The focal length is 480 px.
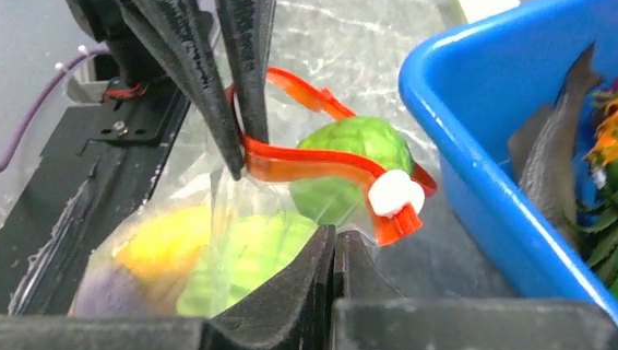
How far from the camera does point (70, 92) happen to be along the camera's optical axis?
521mm

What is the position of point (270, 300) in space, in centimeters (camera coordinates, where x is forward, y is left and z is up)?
(8.9, 0.7, -2.3)

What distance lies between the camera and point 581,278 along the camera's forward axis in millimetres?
188

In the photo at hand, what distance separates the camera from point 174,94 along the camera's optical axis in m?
0.482

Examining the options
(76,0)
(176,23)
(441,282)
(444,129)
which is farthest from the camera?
(76,0)

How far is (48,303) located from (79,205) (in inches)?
3.42

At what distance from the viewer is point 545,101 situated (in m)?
0.349

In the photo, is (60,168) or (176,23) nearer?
(176,23)

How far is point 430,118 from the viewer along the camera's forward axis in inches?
10.14

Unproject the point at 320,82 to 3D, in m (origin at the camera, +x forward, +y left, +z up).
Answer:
(0.476, -0.013, 0.092)

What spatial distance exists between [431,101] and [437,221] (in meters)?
0.128

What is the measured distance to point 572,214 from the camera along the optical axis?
0.304m

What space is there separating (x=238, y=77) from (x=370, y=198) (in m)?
0.053

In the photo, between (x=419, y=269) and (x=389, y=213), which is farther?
(x=419, y=269)

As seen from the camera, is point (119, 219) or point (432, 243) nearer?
point (432, 243)

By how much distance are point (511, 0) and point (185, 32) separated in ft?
1.392

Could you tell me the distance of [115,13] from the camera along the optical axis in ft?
1.334

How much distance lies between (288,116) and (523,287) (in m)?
0.256

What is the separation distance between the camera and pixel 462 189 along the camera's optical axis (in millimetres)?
304

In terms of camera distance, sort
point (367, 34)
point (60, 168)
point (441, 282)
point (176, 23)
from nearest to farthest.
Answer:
point (176, 23), point (441, 282), point (60, 168), point (367, 34)

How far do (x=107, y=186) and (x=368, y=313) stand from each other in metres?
0.438

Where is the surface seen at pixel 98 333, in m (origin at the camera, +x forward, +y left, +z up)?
(0.035, 0.015, -0.011)

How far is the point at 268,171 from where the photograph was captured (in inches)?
5.97
